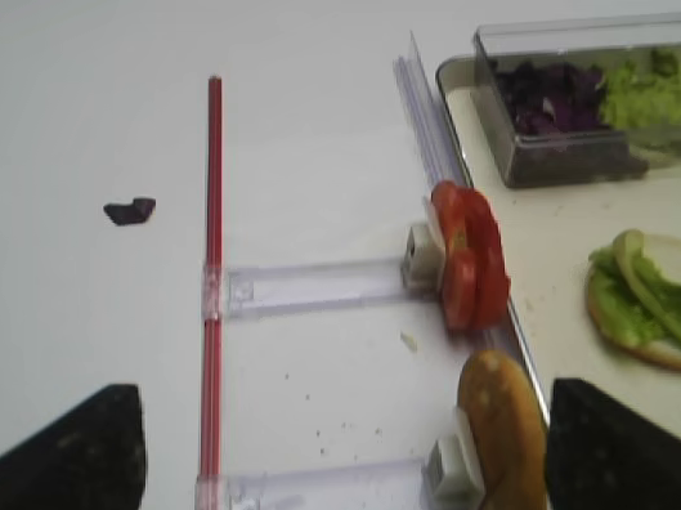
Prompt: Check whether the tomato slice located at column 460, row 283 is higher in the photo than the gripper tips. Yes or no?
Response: yes

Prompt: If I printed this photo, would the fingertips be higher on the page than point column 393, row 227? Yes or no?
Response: no

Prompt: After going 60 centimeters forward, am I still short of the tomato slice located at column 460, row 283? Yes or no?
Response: no

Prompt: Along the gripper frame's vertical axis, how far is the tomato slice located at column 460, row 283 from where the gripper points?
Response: down: 6.4 centimeters

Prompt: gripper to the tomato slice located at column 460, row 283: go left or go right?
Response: right

